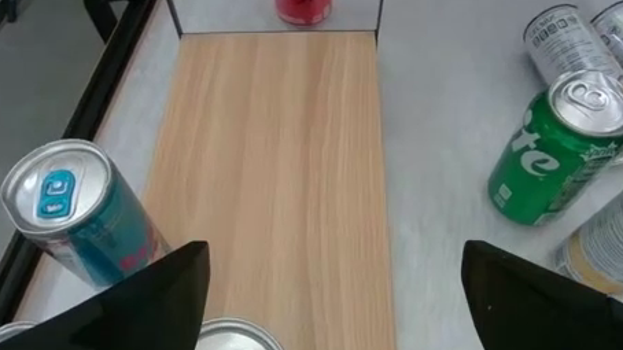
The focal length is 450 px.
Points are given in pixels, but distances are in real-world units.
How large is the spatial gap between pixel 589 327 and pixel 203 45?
0.43 m

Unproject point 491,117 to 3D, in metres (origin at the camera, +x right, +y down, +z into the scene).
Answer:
(0.176, -0.056, 0.444)

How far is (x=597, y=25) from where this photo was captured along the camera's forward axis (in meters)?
0.45

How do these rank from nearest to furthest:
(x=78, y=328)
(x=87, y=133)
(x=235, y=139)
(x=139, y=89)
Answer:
(x=78, y=328)
(x=235, y=139)
(x=87, y=133)
(x=139, y=89)

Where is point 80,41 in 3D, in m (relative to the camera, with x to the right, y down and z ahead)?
(-0.883, -0.508, 1.651)

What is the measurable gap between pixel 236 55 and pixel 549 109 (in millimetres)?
275

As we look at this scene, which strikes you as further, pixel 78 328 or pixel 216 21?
pixel 216 21

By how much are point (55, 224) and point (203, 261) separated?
0.434 ft

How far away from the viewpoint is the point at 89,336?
0.06 metres

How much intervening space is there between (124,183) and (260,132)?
177 millimetres

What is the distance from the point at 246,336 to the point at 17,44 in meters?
1.94

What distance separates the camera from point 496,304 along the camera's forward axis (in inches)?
3.57

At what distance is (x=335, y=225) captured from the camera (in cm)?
33.9

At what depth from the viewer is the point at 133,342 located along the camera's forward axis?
0.07 m

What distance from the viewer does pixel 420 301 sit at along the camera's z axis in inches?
13.75

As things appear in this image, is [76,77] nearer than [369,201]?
No

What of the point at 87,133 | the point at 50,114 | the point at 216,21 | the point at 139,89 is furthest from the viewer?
the point at 50,114

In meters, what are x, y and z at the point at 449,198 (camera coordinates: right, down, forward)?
(0.121, 0.021, 0.397)

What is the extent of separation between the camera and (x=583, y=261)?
12.77 inches

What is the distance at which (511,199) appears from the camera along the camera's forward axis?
36.3 centimetres

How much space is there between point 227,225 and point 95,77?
9.89 inches

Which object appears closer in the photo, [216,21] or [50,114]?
[216,21]

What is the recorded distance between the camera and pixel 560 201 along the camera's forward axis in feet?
1.12
